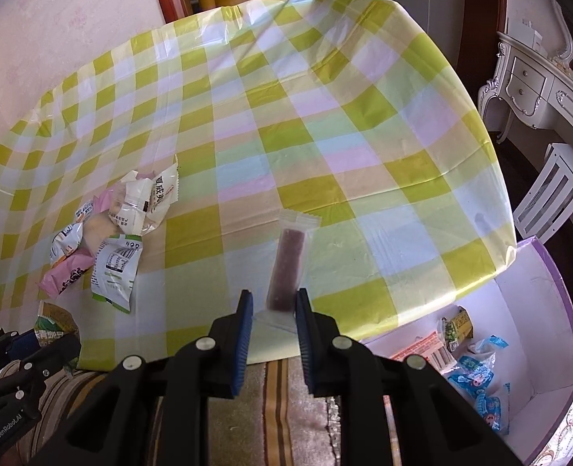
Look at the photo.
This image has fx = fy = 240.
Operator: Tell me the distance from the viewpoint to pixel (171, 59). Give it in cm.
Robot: It's 40.0 cm away.
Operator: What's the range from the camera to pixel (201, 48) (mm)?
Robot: It's roughly 405 mm from the lens.
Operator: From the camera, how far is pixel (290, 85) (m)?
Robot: It's 0.324 m away.
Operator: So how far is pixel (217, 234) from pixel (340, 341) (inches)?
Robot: 6.1 in or so.
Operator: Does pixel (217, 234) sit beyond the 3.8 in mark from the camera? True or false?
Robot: True.
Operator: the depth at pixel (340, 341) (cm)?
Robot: I'd estimate 7.9 cm.
